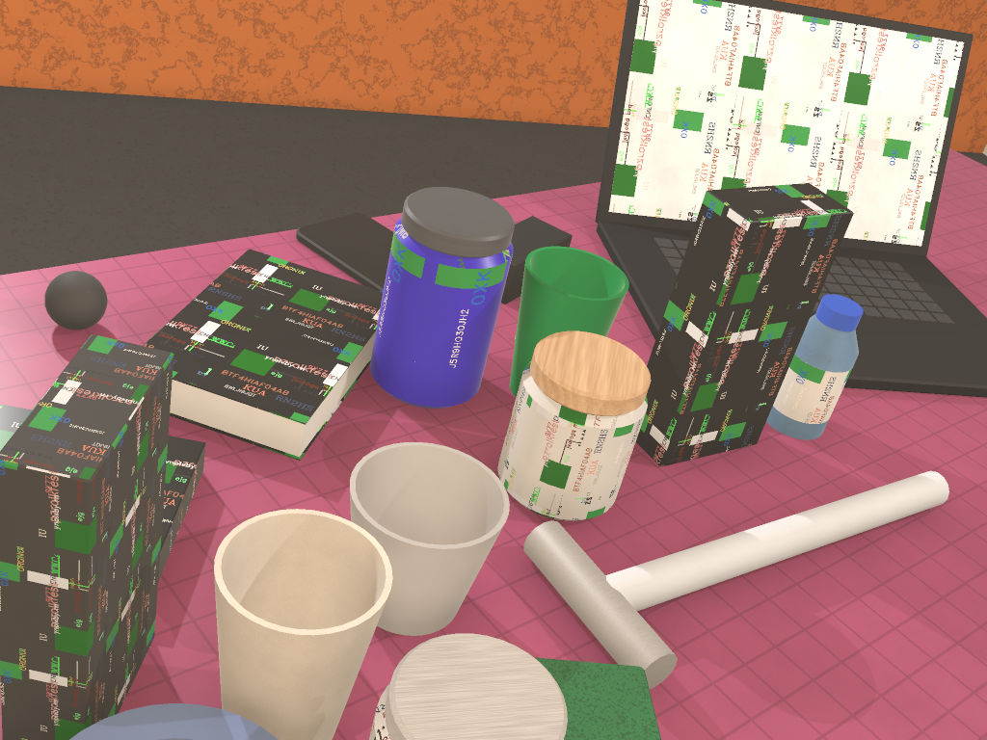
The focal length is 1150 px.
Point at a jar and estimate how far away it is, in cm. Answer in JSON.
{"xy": [573, 425], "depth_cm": 67.2}
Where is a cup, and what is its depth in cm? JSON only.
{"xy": [432, 514], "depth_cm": 64.4}
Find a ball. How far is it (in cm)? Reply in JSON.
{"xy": [75, 300], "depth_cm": 75.3}
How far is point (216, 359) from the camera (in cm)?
73.3
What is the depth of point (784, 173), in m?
1.110
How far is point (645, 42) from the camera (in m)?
1.044
